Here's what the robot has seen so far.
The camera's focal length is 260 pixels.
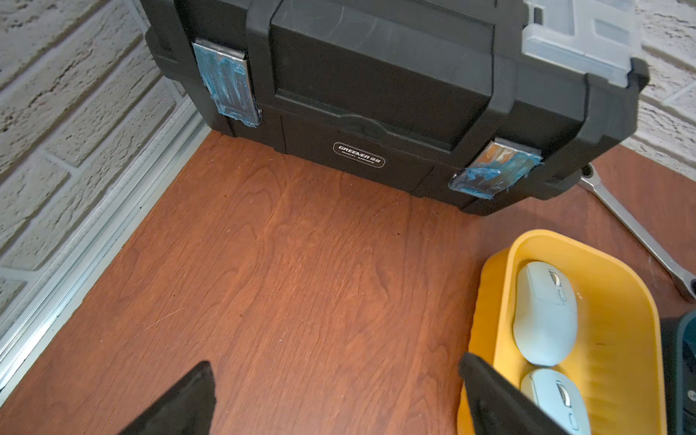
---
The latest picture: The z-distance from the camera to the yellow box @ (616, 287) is 29.2 centimetres.
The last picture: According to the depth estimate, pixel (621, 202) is 39.7 centimetres from the camera.
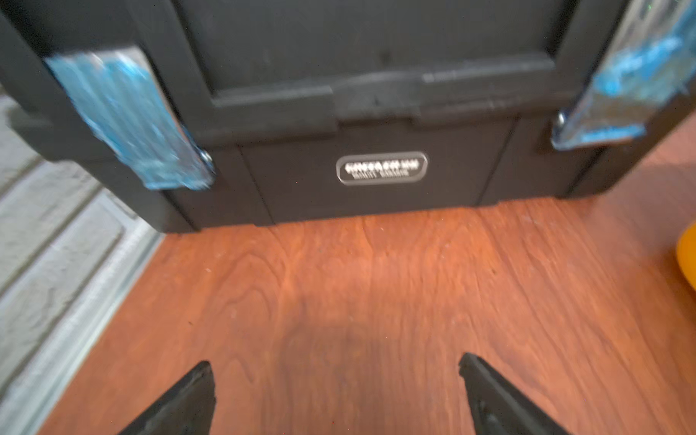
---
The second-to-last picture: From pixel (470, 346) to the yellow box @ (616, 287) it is 17.4 centimetres.
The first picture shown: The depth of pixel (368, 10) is 18.5 centimetres.
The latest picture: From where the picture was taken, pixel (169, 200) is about 18.6 centimetres away.
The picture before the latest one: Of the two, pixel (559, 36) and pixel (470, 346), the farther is pixel (470, 346).
